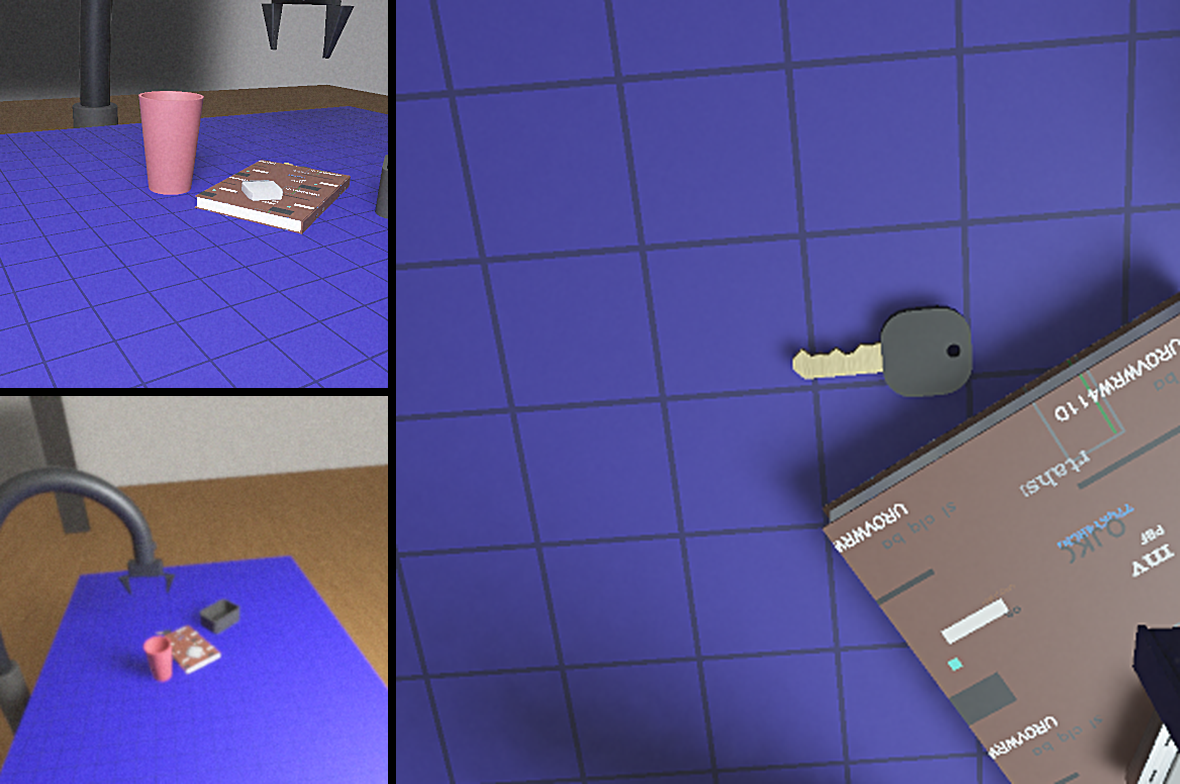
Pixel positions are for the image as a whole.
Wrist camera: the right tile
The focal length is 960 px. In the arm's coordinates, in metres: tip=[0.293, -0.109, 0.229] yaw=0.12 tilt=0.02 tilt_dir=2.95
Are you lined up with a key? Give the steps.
Key: at (905, 353)
Where the gripper would land: (775, 336)
Gap right in the image ≈ 0.036 m
Gap up in the image ≈ -0.003 m
Image right, in the arm's axes = (cos(yaw), sin(yaw)) = (cos(0.12), sin(0.12)) = (0.993, 0.120)
Image up, in the arm's axes = (-sin(yaw), cos(yaw)) = (-0.120, 0.993)
Move = gap right × image right + gap up × image up = 0.036 × (0.993, 0.120) + (-0.003) × (-0.120, 0.993) = (0.036, 0.001) m
Goal = tip + move = (0.293, -0.109) + (0.036, 0.001) = (0.329, -0.108) m
Length of the move = √(0.036² + 0.001²) = 0.036 m
Lined up (within 0.02 m)? 0.036 ≥ 0.02, so no
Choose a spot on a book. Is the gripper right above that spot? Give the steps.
Book: at (1106, 549)
Where the gripper would land: (775, 336)
Gap right in the image ≈ 0.095 m
Gap up in the image ≈ -0.060 m
Image right, in the arm's axes = (cos(yaw), sin(yaw)) = (cos(0.12), sin(0.12)) = (0.993, 0.120)
Image up, in the arm's axes = (-sin(yaw), cos(yaw)) = (-0.120, 0.993)
Move = gap right × image right + gap up × image up = 0.095 × (0.993, 0.120) + (-0.060) × (-0.120, 0.993) = (0.102, -0.048) m
Goal = tip + move = (0.293, -0.109) + (0.102, -0.048) = (0.395, -0.157) m
Length of the move = √(0.102² + (-0.048)²) = 0.113 m
Lined up (within 0.02 m)? 0.113 ≥ 0.02, so no
